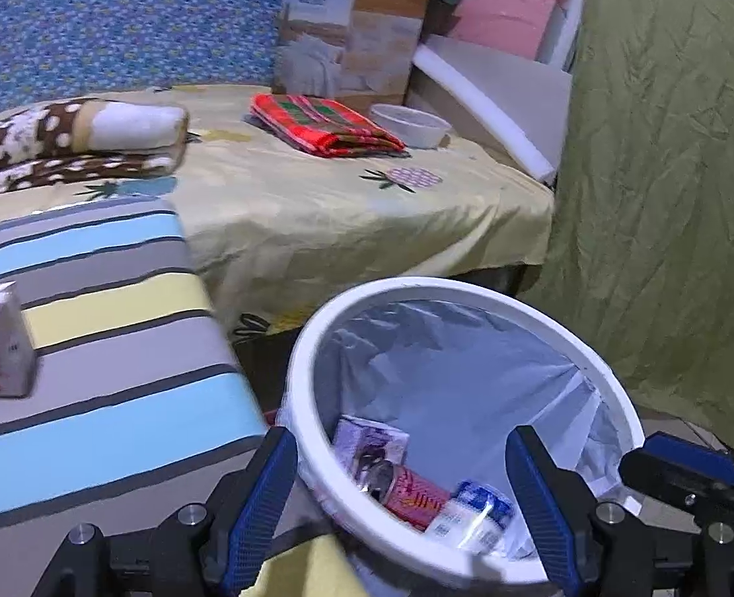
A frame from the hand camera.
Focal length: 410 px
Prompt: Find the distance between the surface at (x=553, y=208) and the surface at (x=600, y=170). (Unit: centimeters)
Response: 16.0

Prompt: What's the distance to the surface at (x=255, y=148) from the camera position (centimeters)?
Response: 76.8

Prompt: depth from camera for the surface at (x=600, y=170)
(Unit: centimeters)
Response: 85.2

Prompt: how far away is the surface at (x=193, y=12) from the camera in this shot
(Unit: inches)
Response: 39.9

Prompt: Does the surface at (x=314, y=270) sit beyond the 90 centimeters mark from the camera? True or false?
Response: false

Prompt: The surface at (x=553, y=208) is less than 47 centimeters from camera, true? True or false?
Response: false

